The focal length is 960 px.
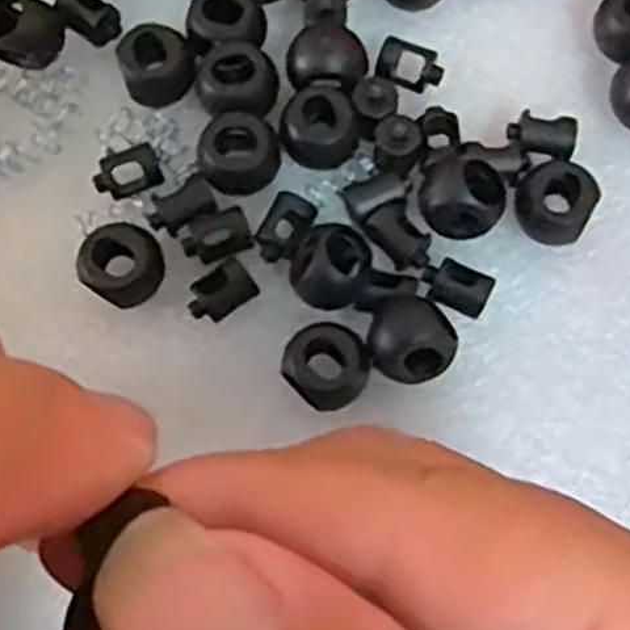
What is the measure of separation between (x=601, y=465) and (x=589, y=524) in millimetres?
100

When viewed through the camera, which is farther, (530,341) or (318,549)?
(530,341)

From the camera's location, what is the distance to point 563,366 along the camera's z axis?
20.5cm

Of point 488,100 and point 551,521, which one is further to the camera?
point 488,100

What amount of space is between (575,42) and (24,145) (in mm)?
129

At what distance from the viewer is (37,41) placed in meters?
0.219

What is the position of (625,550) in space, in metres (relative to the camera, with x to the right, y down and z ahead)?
(0.034, 0.026, 0.103)

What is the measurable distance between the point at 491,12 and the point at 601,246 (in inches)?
2.49

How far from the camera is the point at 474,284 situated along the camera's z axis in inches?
7.86

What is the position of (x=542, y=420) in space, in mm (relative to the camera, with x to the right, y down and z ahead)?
(48, 22, 202)

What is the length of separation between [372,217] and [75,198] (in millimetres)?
66

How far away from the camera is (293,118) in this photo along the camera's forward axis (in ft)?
0.693

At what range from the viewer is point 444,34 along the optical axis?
228 millimetres

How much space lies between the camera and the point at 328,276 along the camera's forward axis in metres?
0.198

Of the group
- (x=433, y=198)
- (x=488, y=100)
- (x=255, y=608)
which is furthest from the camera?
(x=488, y=100)

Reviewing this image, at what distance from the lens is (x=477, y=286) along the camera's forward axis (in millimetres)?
200

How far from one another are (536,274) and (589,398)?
2.9cm

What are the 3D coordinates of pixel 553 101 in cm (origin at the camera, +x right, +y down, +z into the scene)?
(5.5, -4.9, 22.3)

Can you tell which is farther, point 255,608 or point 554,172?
point 554,172

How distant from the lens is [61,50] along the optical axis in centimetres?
22.4

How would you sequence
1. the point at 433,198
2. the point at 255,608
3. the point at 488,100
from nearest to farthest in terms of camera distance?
the point at 255,608 → the point at 433,198 → the point at 488,100

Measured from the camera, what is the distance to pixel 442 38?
0.228 m

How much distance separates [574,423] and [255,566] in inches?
4.84
